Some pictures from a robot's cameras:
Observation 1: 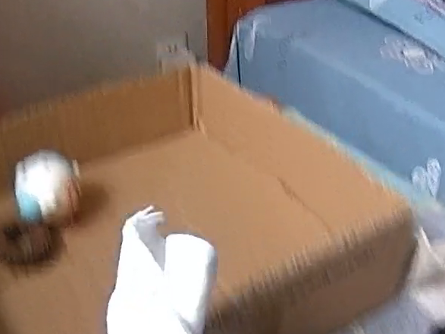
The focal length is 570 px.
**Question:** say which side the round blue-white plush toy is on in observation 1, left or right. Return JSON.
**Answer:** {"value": "left"}

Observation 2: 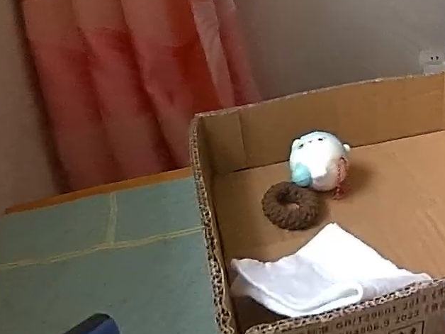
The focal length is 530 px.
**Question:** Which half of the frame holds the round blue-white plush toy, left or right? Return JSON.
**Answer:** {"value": "right"}

